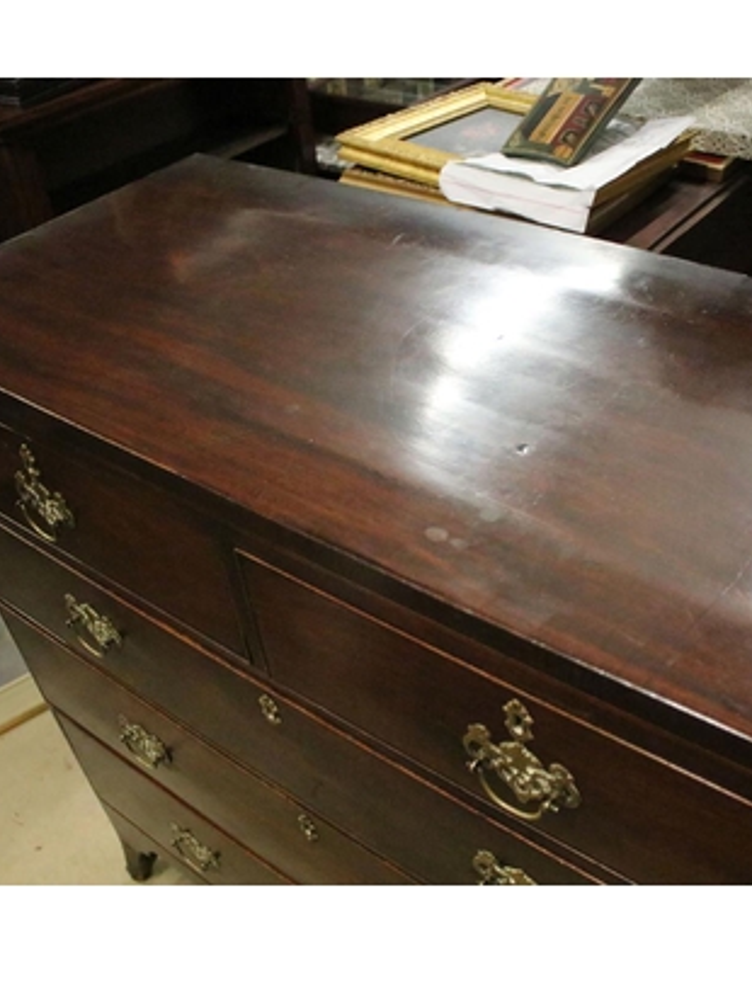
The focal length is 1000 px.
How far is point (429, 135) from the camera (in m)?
1.23
